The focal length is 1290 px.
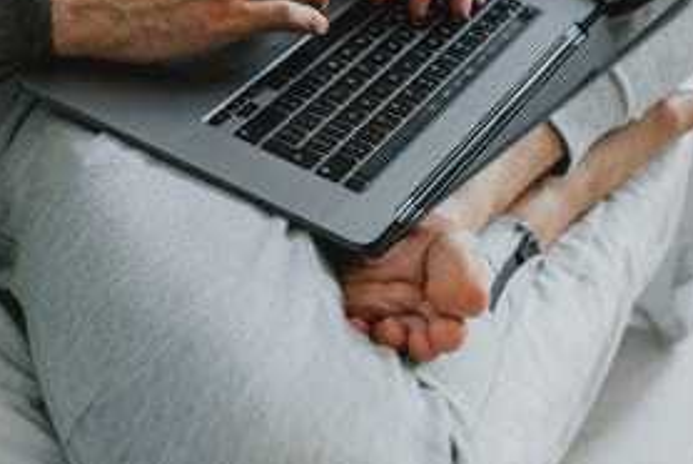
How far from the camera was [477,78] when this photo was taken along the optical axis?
3.07ft

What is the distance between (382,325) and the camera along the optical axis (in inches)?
31.7

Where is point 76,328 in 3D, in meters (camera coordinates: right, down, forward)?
(-0.16, 0.06, 0.75)

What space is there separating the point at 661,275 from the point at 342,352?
28.4 inches

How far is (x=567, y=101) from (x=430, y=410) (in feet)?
0.93

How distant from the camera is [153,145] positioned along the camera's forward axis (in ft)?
2.70

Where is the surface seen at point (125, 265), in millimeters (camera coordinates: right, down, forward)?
(-129, 20, 748)

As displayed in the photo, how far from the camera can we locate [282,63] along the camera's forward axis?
911 mm

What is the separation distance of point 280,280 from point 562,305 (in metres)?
0.31

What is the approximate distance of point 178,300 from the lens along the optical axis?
28.6 inches

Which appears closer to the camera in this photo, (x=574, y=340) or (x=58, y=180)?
(x=58, y=180)

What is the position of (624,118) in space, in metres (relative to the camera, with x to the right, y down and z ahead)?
(0.22, -0.09, 1.05)

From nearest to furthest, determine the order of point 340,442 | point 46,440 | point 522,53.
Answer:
point 340,442 < point 46,440 < point 522,53

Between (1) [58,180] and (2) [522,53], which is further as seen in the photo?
(2) [522,53]

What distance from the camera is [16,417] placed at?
80 centimetres

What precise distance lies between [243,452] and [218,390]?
0.04 metres

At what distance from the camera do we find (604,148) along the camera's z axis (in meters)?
1.08

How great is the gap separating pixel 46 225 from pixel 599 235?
0.47m

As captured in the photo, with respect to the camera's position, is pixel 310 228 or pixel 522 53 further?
pixel 522 53

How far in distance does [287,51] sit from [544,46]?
0.20 m

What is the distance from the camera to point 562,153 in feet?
3.35

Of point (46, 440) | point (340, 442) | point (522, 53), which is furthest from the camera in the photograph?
point (522, 53)

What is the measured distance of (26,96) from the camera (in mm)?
877
